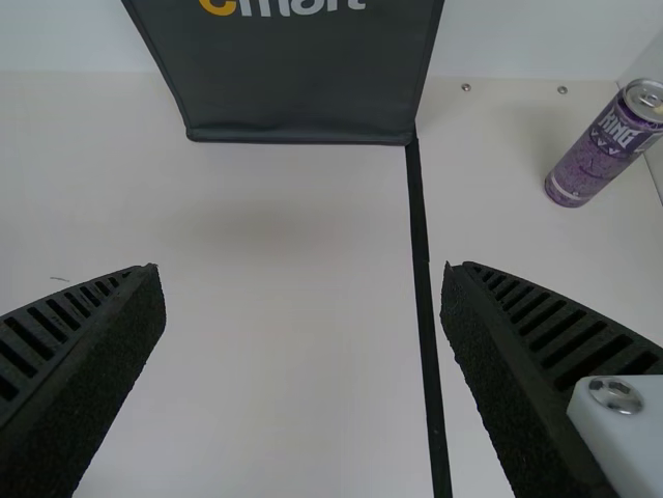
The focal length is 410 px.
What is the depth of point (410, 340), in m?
0.431
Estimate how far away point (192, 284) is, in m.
0.454
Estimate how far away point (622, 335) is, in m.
0.076
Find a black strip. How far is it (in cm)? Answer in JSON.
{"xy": [419, 227], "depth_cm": 48.7}
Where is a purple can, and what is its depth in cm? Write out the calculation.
Pixel: (603, 144)
Opposite edges: (589, 126), (631, 162)
Size in the image = √((631 − 589)² + (162 − 126)²) = 55 px
True size ≈ 5.5 cm
Distance = focal length × true size / size in the image = 410 × 5.5 / 55 = 41.0 cm
